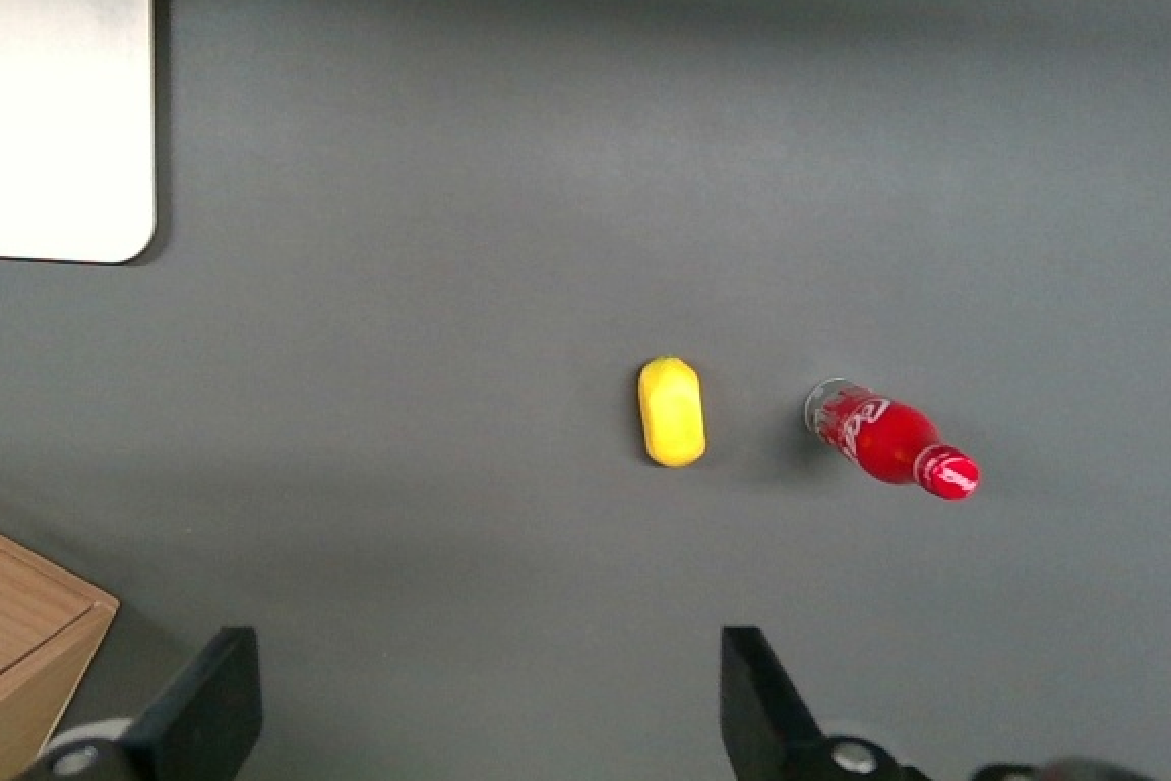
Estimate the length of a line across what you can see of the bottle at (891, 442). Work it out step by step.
Actual size ≈ 4.9 cm
Edges: (875, 476), (909, 407)
Size in the image = √((909 − 875)² + (476 − 407)²) = 77 px
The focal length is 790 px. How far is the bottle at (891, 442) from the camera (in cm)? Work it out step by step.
Depth = focal length × actual size / size in the image = 790 × 4.9 / 77 = 50.3 cm
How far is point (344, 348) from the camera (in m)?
0.604
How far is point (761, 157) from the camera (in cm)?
58.0
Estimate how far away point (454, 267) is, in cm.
59.4
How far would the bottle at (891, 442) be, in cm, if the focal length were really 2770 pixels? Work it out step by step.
Depth = focal length × actual size / size in the image = 2770 × 4.9 / 77 = 176.3 cm
